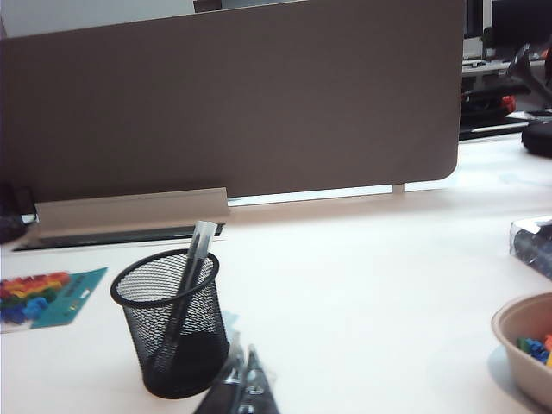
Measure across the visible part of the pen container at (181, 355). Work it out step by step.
Real size ≈ 12.9 cm
Opposite edges: (156, 254), (205, 388)
Apparent size = √((205 − 156)² + (388 − 254)²) = 143 px
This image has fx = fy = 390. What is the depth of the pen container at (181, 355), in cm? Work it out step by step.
Depth = focal length × real size / apparent size = 390 × 12.9 / 143 = 35.2 cm
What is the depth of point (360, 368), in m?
0.343
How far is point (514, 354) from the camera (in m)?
0.284
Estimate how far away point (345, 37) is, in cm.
63.8
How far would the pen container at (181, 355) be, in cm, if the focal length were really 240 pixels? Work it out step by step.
Depth = focal length × real size / apparent size = 240 × 12.9 / 143 = 21.7 cm
